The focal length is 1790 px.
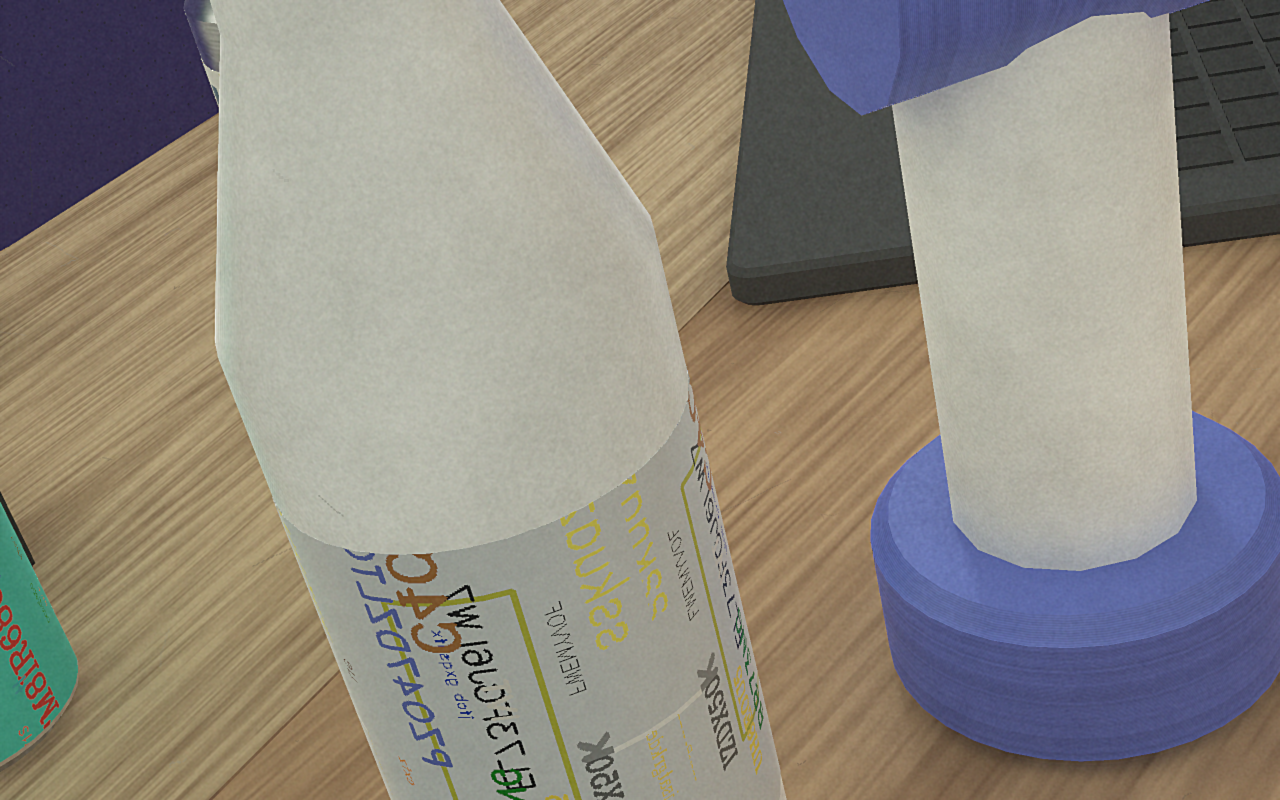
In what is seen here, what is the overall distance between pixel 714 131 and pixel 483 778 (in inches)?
15.04

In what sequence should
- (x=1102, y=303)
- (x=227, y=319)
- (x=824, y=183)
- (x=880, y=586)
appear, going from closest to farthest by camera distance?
(x=227, y=319) < (x=1102, y=303) < (x=880, y=586) < (x=824, y=183)

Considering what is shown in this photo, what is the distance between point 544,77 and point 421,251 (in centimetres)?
3.0

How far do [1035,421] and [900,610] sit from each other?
0.050m

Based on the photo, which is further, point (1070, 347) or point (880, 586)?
point (880, 586)

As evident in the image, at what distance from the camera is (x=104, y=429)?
513mm

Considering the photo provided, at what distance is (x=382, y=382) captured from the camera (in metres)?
0.213

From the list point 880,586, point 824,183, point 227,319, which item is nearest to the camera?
point 227,319

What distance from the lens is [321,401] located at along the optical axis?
8.51 inches

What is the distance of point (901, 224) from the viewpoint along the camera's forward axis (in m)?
0.492

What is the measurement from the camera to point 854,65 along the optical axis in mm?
276

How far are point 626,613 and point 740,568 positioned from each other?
6.42 inches

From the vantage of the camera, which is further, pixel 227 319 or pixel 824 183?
pixel 824 183

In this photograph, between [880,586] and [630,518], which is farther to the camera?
[880,586]

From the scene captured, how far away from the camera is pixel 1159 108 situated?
28.3 centimetres

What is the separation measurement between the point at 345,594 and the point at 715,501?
0.179 feet

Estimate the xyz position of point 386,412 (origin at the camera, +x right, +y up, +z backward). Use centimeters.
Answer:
(-3.0, -0.2, -21.4)

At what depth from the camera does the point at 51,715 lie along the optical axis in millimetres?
395

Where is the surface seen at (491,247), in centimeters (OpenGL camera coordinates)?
(-1.8, 1.8, -21.2)

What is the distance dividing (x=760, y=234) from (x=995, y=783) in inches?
8.40

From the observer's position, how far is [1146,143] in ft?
0.925

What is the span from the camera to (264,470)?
0.238 meters

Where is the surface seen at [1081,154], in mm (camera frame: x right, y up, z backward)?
(68, 38, -278)
